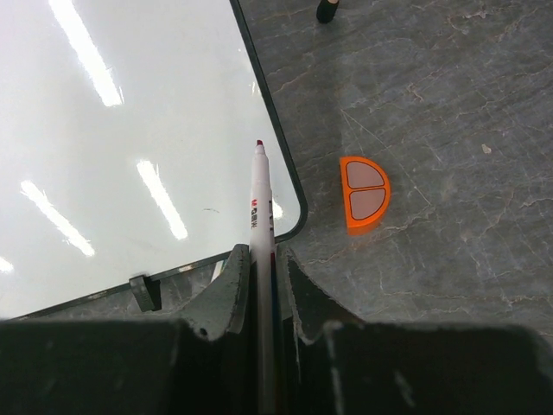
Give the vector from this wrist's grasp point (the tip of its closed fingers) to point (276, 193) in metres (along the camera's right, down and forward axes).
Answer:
(0.004, -0.029, 0.138)

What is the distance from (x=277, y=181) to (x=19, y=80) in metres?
0.193

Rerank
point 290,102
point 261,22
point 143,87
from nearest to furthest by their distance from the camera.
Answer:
1. point 143,87
2. point 290,102
3. point 261,22

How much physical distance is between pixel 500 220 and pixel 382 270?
0.350 feet

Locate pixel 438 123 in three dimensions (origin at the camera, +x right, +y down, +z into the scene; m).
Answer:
(0.151, -0.079, 0.351)

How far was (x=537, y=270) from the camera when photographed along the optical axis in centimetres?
29.8

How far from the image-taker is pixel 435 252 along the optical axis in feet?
1.039

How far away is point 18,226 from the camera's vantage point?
0.303 metres

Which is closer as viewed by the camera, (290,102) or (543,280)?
(543,280)

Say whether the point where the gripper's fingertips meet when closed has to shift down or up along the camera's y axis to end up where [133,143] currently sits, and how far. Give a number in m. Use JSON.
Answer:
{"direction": "up", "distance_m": 0.066}

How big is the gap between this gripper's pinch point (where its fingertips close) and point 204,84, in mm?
165

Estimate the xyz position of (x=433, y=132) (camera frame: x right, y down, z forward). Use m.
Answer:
(0.146, -0.069, 0.349)

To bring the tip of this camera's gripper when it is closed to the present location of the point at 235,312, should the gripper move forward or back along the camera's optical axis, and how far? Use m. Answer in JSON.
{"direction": "back", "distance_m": 0.069}

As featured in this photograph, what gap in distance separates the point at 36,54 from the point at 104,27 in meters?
0.052

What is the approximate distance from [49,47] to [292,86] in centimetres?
22.8

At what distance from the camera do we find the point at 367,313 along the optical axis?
313mm

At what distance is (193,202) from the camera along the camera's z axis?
294mm

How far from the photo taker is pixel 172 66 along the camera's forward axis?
259 millimetres

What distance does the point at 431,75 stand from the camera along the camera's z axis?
36.7cm

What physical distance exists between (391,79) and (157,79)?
0.233 meters

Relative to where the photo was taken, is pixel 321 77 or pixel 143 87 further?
pixel 321 77

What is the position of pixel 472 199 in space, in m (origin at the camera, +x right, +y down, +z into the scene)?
(0.169, -0.007, 0.324)

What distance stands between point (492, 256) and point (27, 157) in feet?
1.233

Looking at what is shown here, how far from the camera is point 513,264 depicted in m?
0.302

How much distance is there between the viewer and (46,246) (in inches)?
12.22

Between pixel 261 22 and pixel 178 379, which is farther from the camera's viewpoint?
pixel 261 22

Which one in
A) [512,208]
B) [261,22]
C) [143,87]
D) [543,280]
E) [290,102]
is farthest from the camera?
[261,22]
